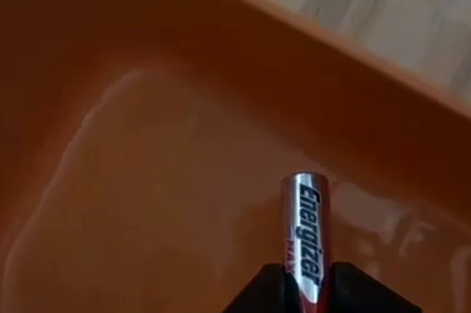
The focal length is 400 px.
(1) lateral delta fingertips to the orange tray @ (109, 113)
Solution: Left 6.5 cm.
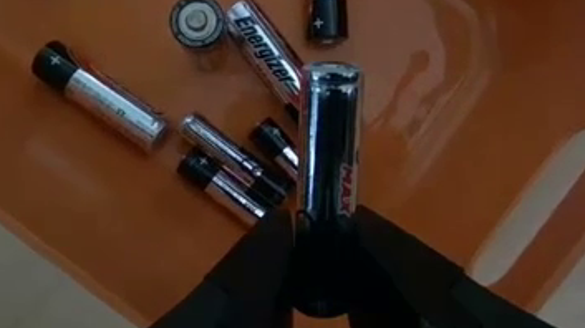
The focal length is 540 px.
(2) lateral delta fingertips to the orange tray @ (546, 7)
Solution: Right 7.5 cm.
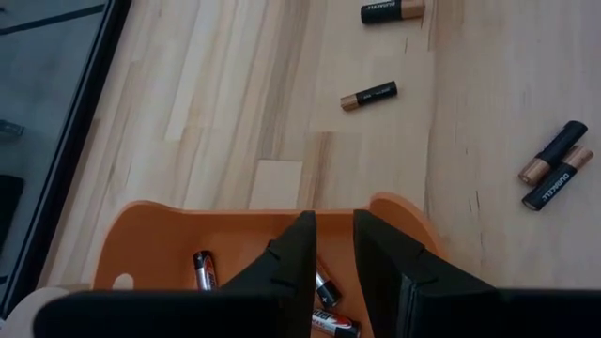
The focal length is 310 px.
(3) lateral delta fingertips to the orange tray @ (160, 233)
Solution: Left 11.3 cm.
